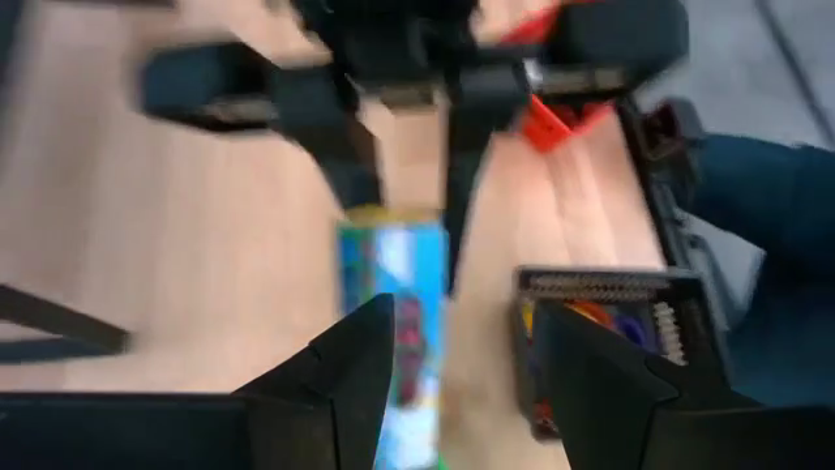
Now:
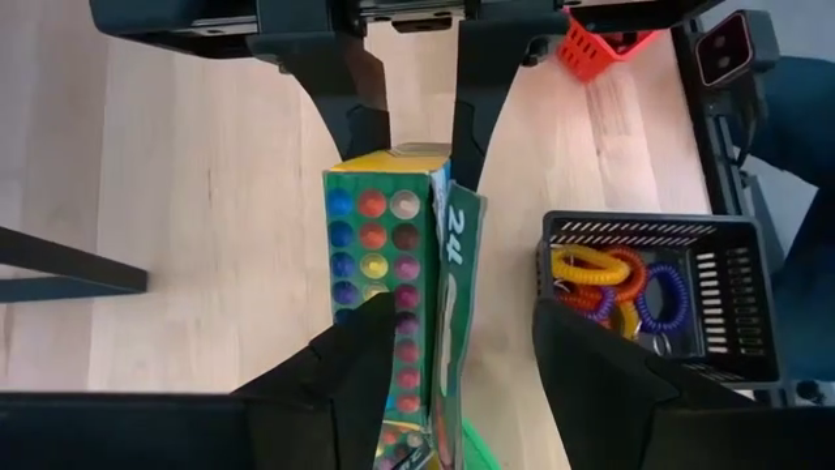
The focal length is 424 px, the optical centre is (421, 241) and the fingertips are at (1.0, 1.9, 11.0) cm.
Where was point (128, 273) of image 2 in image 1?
[107, 333]
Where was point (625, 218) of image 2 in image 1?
[588, 271]
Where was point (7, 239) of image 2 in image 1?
[4, 296]
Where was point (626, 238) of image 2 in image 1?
[591, 291]
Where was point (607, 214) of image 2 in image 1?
[571, 267]
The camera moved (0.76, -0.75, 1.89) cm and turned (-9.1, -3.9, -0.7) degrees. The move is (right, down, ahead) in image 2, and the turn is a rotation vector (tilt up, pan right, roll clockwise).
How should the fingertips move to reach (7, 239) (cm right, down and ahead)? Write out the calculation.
Match in image 1: (4, 296)
Lens distortion: small
Corrected for the turn = (4, 296) rotated by (9.1, 3.9, 0.7) degrees = (60, 222)
Shift in x = 60 − 7 = 53 px
Pixels from centre = 60 − 421 = -361 px
Depth = (focal length × move right − pixels from centre × move ahead) ÷ shift = (424 × 0.76 − (-361) × 1.89) ÷ 53 = (322.24 − (-682.29)) ÷ 53 = 1004.53 ÷ 53 = 19.0 cm
Right of the camera ≈ -18.8 cm
Down from the camera ≈ -0.1 cm
From the fingertips = (right, down, depth) − fingertips = (-18.8, -0.1, 19.0) − (1.0, 1.9, 11.0) = (-19.8, -2.0, 8.0) cm
Between the fingers? no
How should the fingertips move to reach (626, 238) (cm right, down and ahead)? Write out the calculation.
Match in image 1: (591, 291)
Lens distortion: small, but there's too little parallax to triangulate reliably
Depth ≈ 30.5 cm
Right of the camera ≈ 14.9 cm
Down from the camera ≈ -0.2 cm
From the fingertips = (right, down, depth) − fingertips = (14.9, -0.2, 30.5) − (1.0, 1.9, 11.0) = (13.9, -2.1, 19.5) cm
Between the fingers? no
